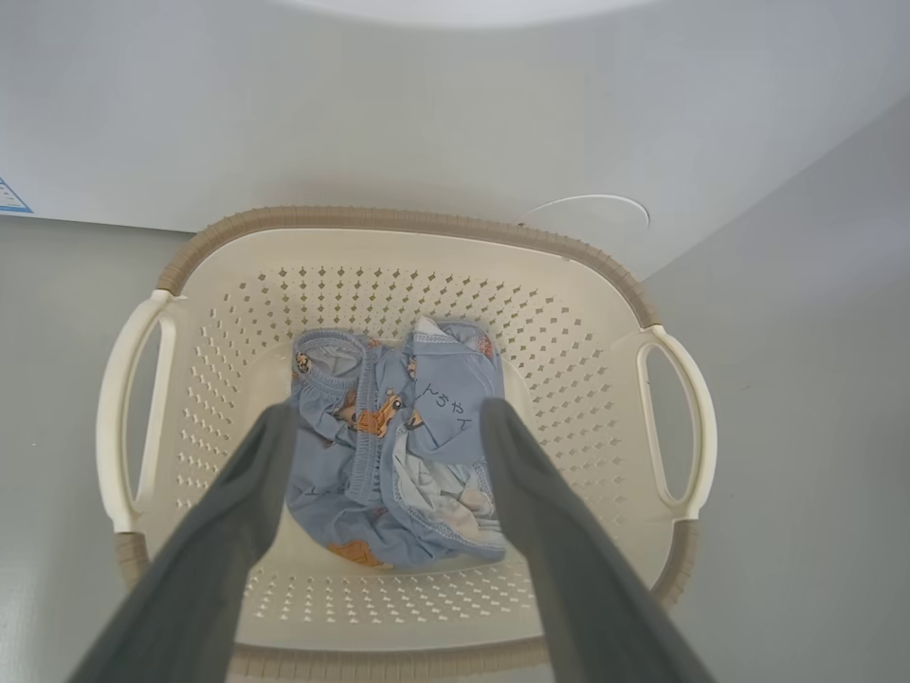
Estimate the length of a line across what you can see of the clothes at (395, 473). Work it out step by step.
Real size ≈ 15.0 cm
Edge pixels: (394, 347), (397, 569)
Size in pixels = √((397 − 394)² + (569 − 347)²) = 222 px
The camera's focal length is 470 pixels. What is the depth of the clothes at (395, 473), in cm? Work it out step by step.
Depth = focal length × real size ÷ size in pixels = 470 × 15.0 ÷ 222 = 31.8 cm
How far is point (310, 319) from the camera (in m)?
0.339
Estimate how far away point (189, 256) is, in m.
0.235
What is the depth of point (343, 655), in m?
0.194
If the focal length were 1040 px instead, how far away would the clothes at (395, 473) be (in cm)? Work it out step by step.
Depth = focal length × real size ÷ size in pixels = 1040 × 15.0 ÷ 222 = 70.3 cm
